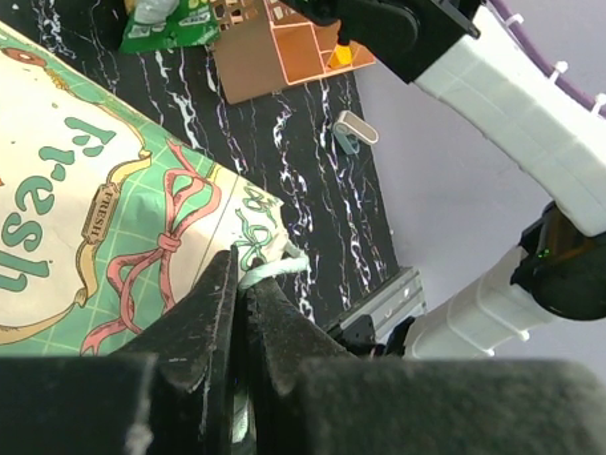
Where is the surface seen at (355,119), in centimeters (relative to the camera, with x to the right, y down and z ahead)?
(7.6, -15.9, 76.7)

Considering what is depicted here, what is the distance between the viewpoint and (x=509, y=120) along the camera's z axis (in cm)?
37.8

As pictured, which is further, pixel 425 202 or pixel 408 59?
pixel 425 202

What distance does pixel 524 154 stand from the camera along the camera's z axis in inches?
15.46

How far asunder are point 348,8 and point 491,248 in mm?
611

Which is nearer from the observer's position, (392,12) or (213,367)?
(213,367)

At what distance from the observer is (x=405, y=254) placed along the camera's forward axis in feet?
3.082

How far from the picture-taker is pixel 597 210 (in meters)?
0.394

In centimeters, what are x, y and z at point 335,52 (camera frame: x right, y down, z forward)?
(4.4, -24.0, 70.9)

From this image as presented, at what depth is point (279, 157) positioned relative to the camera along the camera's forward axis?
2.193 feet

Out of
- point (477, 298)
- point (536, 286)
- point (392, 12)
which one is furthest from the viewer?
point (477, 298)

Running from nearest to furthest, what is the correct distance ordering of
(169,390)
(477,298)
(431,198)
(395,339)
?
1. (169,390)
2. (477,298)
3. (395,339)
4. (431,198)

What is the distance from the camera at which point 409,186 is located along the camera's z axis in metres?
0.903

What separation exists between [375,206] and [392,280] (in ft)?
0.415

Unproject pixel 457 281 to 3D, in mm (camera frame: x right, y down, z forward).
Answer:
(259, 90, 918)

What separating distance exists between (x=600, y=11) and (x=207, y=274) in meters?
0.770

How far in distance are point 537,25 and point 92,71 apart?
611mm

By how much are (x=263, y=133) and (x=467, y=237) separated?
414 millimetres

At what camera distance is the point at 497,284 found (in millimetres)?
497

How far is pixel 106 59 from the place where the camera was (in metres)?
0.466

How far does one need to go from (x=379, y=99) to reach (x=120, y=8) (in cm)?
50.7

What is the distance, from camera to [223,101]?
593 mm

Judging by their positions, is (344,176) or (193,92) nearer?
(193,92)
